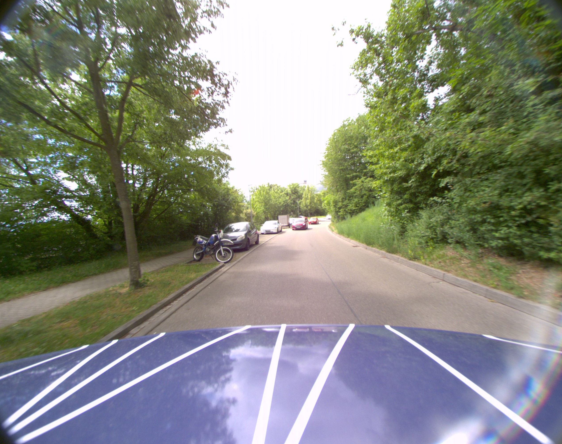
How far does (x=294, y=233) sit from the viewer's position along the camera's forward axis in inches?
908

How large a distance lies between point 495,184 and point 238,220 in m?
21.2

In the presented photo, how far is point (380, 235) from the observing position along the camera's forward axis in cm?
837

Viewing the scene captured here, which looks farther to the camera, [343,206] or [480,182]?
[343,206]

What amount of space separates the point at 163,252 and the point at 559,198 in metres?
13.0

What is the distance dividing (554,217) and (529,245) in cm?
68

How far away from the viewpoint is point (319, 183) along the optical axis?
3974 cm

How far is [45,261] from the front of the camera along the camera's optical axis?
10.2m

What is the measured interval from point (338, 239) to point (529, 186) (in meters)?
12.4

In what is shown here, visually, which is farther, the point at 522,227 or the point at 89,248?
the point at 89,248

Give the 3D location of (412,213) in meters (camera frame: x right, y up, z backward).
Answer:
(4.89, 0.30, -7.42)

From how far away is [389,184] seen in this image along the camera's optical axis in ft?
27.7

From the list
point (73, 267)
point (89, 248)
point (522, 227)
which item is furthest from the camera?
point (89, 248)

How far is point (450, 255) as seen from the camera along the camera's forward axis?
5421mm

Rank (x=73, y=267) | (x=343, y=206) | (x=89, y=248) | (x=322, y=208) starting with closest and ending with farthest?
(x=73, y=267), (x=89, y=248), (x=343, y=206), (x=322, y=208)

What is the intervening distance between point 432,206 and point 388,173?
187 centimetres

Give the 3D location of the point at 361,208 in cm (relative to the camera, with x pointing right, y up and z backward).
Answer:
(945, 157, -2333)

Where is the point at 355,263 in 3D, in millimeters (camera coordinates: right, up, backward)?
(2812, -1553, -7492)

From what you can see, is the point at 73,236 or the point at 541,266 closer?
the point at 541,266

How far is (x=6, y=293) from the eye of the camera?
4864 mm

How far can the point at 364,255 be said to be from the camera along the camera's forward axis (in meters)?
9.10

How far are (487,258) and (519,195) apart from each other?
1.97m

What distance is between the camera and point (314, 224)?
40075 mm
